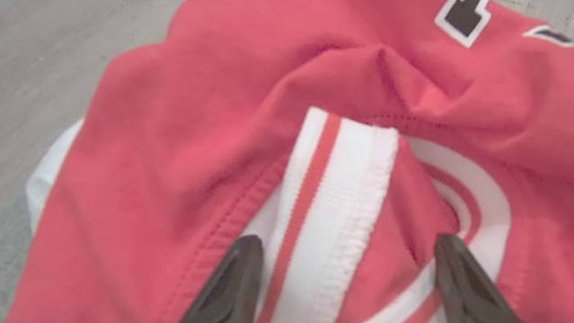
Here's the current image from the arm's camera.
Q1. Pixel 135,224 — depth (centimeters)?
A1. 12.3 cm

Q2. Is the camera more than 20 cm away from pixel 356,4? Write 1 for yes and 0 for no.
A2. 0

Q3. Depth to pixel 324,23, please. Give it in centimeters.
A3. 14.1 cm

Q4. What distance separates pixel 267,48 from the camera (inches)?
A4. 5.3 in

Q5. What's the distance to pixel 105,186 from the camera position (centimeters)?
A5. 12.9 cm

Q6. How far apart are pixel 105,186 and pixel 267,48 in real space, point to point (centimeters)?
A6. 6.0 cm

